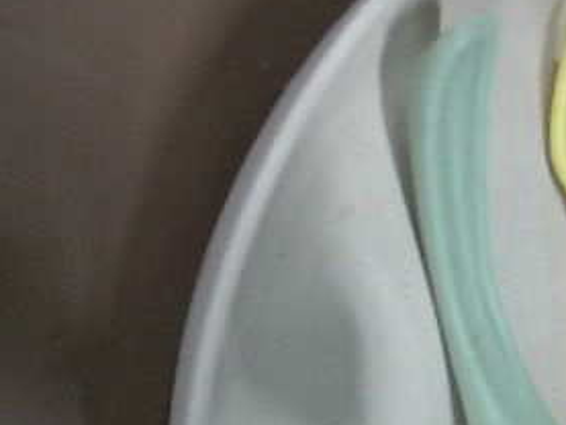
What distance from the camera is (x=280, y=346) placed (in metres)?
0.178

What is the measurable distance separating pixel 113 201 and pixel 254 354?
41mm

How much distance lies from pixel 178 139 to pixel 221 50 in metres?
0.018

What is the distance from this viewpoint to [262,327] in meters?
0.174

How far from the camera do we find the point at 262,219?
17.1 centimetres

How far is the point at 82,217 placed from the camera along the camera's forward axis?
15.1cm

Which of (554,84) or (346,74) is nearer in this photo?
(346,74)

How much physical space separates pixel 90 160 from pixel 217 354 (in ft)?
0.139

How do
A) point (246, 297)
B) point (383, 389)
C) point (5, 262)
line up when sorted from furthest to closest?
point (383, 389) → point (246, 297) → point (5, 262)

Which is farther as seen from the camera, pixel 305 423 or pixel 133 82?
pixel 305 423

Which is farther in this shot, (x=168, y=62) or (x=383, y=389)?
(x=383, y=389)

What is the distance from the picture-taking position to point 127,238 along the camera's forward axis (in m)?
0.157

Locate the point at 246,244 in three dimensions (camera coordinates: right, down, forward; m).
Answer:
(-0.007, 0.006, 0.169)

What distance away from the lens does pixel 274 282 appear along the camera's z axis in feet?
0.577

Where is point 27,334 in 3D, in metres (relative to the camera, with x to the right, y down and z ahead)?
(-0.040, 0.019, 0.146)

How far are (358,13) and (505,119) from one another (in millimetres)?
49

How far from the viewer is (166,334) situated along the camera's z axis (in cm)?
16.4

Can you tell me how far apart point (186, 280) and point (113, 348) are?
1.8 cm

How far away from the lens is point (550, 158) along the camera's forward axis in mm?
220

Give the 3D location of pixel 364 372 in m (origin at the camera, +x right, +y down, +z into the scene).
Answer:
(0.016, 0.033, 0.193)

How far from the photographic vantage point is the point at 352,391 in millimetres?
191

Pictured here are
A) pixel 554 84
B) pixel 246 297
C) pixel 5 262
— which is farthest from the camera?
pixel 554 84

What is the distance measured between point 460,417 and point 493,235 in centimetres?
4.1
